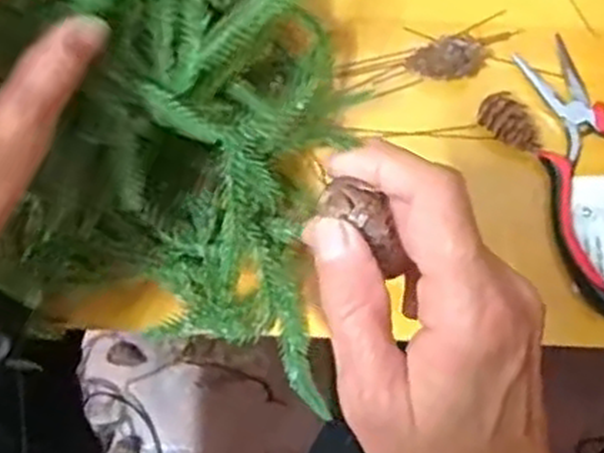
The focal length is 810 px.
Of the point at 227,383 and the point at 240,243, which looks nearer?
the point at 240,243

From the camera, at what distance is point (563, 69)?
0.419 m

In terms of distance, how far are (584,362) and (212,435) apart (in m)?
0.415

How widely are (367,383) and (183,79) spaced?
0.525 feet

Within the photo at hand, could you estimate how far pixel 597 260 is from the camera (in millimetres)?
402

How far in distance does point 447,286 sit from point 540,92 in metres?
0.212

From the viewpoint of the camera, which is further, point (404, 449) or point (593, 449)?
point (593, 449)

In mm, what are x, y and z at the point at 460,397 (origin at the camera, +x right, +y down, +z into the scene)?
(47, 51, 239)

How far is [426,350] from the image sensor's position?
0.245 metres

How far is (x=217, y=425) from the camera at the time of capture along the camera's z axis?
895 millimetres

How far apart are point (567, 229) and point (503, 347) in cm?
17.6

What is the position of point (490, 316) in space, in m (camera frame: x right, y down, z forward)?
(0.056, 0.027, 0.238)

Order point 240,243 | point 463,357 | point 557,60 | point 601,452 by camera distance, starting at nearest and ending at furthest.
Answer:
point 463,357 < point 240,243 < point 557,60 < point 601,452

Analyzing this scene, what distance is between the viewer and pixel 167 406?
2.963 ft

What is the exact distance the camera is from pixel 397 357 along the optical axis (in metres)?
0.250

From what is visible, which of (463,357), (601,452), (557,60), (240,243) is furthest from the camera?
(601,452)

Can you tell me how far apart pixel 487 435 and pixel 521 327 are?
3.4 cm

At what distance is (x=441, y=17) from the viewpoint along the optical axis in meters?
0.437

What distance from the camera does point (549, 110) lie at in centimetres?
41.7

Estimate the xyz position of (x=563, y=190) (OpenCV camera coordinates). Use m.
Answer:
(0.132, -0.018, 0.399)

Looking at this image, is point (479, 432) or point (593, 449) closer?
point (479, 432)

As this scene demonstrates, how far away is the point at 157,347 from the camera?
0.914 m

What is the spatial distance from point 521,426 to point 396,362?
0.155 ft
